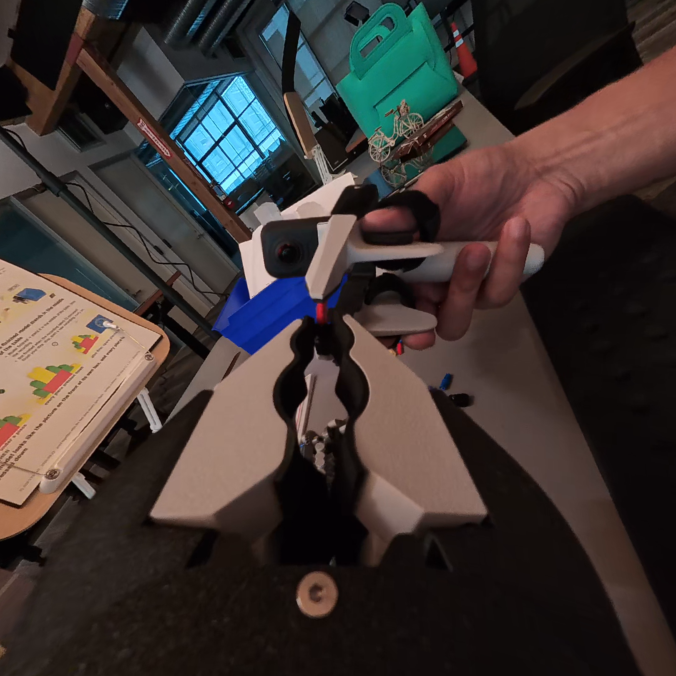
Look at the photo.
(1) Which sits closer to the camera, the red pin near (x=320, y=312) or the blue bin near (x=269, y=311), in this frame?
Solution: the red pin
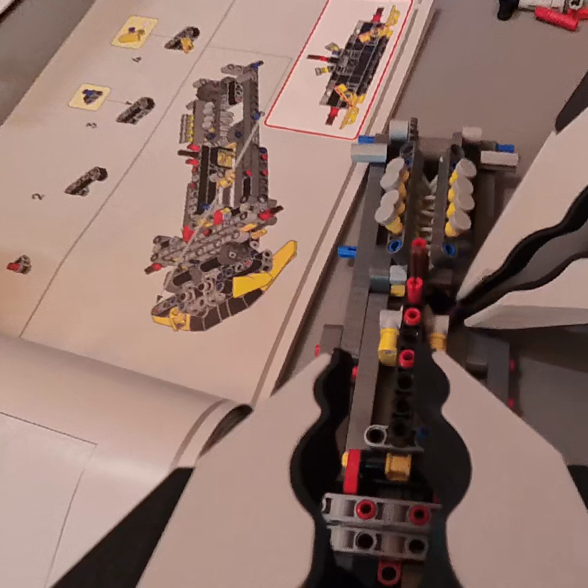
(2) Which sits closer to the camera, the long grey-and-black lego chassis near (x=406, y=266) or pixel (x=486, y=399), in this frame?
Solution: pixel (x=486, y=399)
